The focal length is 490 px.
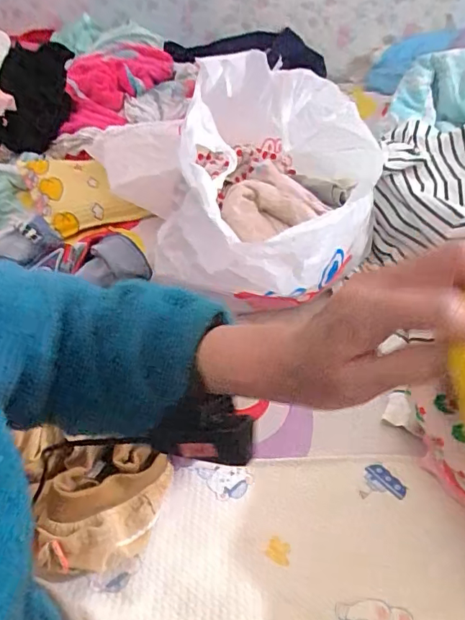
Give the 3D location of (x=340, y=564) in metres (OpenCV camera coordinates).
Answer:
(0.112, 0.263, 0.488)

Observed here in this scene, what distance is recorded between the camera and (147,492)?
0.519 meters

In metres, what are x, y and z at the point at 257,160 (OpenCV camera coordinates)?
(0.040, -0.237, 0.793)

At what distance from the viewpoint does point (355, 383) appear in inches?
8.94

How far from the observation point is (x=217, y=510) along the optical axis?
53.7 centimetres

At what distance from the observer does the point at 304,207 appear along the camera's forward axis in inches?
27.53

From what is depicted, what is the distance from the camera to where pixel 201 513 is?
0.537 m

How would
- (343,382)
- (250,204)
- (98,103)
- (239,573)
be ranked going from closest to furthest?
(343,382)
(239,573)
(250,204)
(98,103)

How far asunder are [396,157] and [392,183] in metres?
0.039

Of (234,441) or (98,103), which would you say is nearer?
(234,441)

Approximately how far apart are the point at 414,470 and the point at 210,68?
1.951ft

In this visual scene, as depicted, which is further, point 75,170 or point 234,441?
point 75,170

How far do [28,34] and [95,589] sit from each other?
1.387 metres

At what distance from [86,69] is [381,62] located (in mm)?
798

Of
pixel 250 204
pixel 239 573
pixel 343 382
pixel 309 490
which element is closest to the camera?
pixel 343 382

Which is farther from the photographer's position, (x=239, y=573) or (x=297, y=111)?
(x=297, y=111)

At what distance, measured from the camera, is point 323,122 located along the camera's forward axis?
0.598 m

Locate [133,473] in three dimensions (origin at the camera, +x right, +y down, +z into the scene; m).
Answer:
(-0.103, 0.171, 0.504)

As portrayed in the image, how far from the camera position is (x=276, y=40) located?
1.418 metres

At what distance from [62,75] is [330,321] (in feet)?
3.990

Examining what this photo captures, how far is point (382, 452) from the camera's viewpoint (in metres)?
0.577

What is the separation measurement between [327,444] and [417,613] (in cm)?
19.7

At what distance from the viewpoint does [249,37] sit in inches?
62.22
